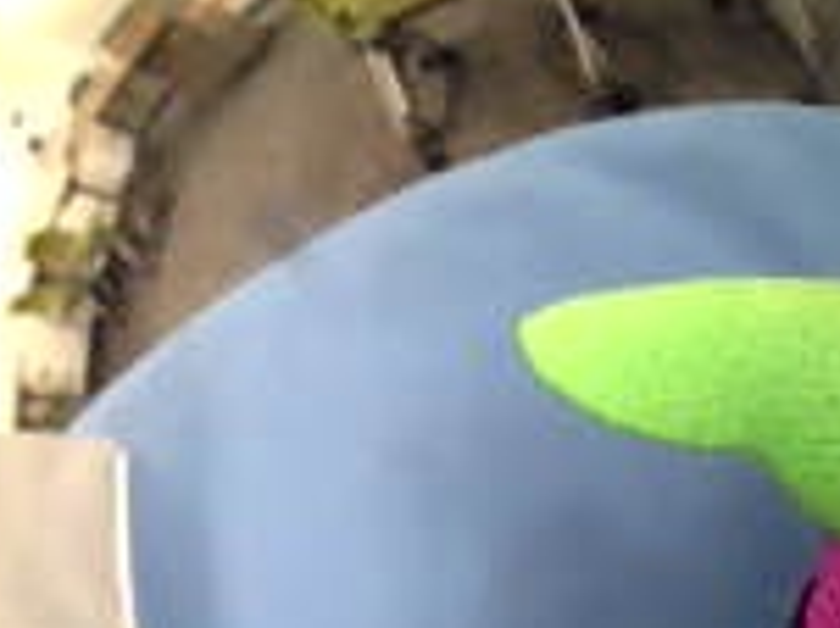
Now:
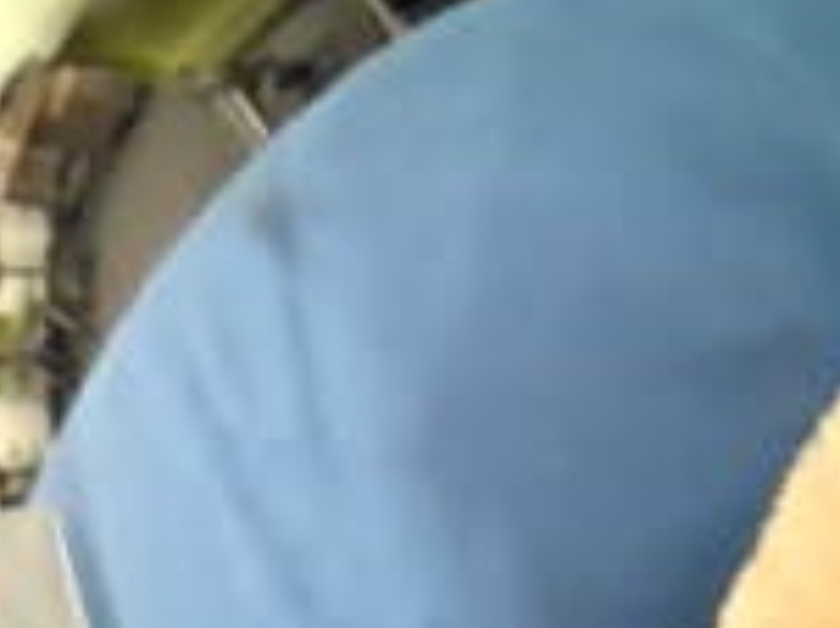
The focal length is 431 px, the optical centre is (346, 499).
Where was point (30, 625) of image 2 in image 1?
[69, 618]
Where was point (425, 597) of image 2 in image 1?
out of view
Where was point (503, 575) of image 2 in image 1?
out of view
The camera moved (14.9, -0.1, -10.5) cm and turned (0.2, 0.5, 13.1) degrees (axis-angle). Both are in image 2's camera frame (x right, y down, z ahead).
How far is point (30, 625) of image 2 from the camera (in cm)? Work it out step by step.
In image 1: (69, 618)
Lens distortion: too large to triangulate
Depth by eye ≈ 36.9 cm
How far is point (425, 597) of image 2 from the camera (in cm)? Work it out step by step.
In image 1: out of view, so can't triangulate
Depth by eye ≈ 11.8 cm
